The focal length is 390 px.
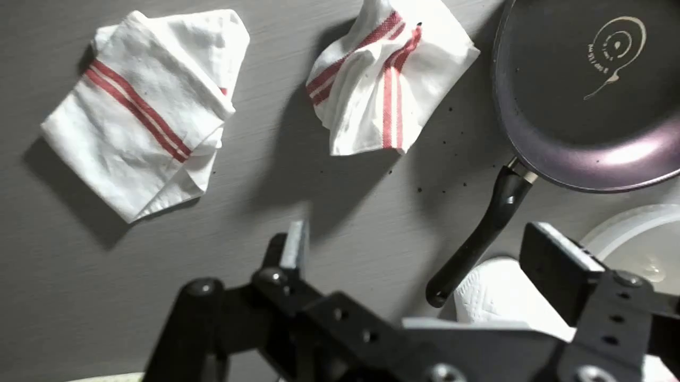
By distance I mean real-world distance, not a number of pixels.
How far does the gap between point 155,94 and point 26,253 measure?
31.4cm

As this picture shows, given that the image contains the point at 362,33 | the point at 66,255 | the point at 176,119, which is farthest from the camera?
the point at 66,255

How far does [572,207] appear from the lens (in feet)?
1.678

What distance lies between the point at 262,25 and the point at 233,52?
0.043 meters

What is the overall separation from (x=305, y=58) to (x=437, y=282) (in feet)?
0.989

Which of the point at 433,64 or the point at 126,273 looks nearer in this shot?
the point at 433,64

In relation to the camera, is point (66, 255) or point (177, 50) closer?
point (177, 50)

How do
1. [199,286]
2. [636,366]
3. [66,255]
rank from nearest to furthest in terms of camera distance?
[636,366] → [199,286] → [66,255]

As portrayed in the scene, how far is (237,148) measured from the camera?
47.1 centimetres

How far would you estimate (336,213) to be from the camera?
1.670ft

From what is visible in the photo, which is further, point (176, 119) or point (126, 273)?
point (126, 273)

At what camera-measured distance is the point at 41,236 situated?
1.702 ft

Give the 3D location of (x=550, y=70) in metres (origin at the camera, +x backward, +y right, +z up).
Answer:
(-0.438, 0.238, 0.137)

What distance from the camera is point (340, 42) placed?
1.326ft

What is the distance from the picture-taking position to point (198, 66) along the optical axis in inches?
16.16

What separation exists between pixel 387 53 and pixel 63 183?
1.396 feet

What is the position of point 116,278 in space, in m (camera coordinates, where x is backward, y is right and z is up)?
(-0.547, -0.313, -0.122)

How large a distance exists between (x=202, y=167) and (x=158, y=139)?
0.186ft

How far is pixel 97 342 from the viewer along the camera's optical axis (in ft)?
1.949

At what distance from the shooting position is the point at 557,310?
0.442ft

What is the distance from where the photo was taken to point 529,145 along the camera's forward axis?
0.446 m

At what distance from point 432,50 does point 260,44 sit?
7.20 inches

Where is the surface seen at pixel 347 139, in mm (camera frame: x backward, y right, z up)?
(-421, 9, 57)
